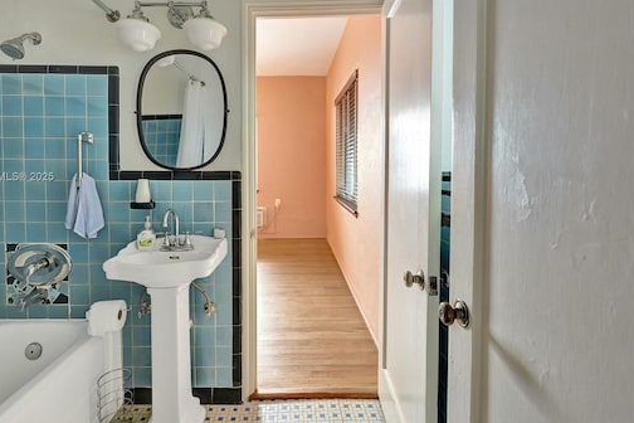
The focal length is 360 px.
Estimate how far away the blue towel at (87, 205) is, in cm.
186.7
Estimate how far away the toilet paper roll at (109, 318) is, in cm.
180.1
